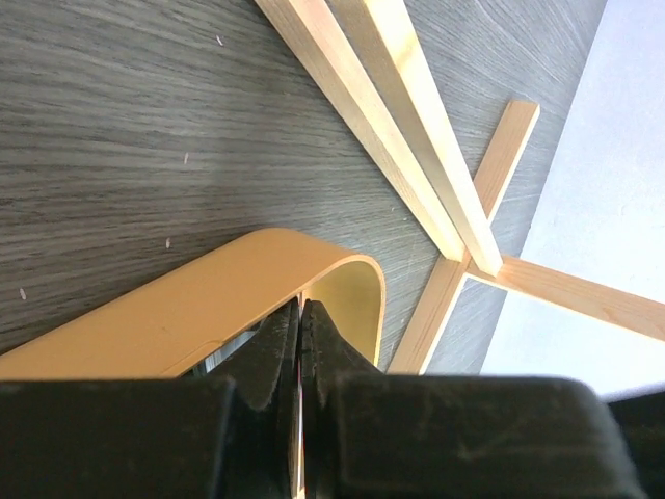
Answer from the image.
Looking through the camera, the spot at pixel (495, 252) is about 30 cm away.
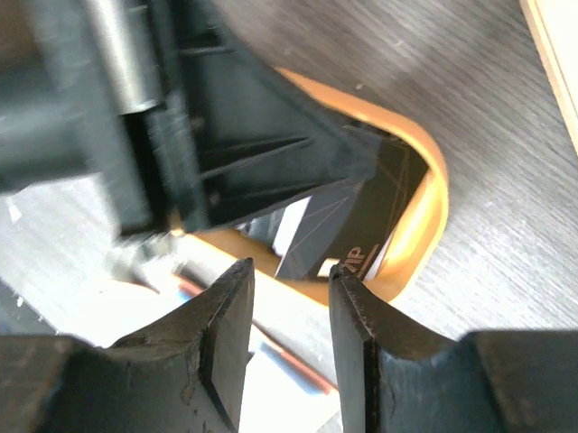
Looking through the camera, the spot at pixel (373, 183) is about 19 cm away.
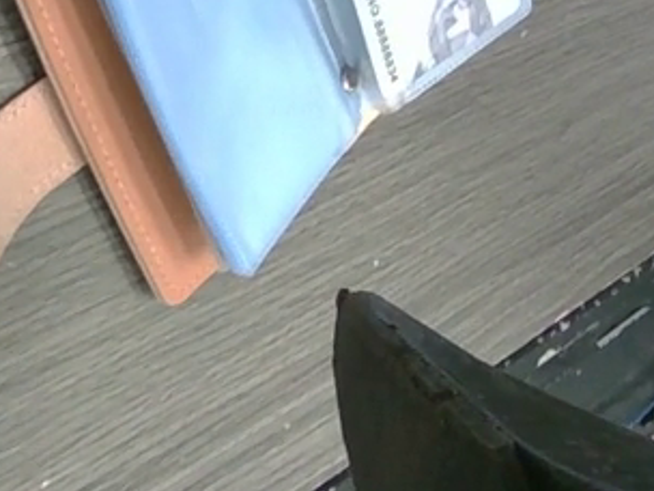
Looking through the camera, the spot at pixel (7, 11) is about 18 cm away.
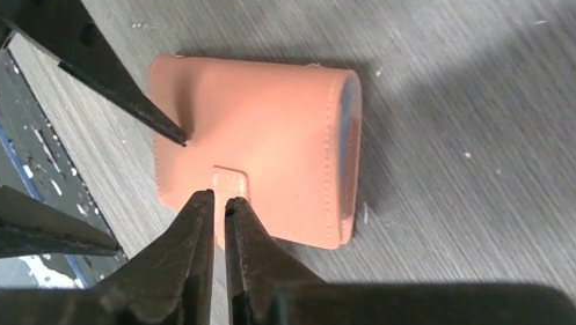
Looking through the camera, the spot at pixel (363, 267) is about 23 cm away.
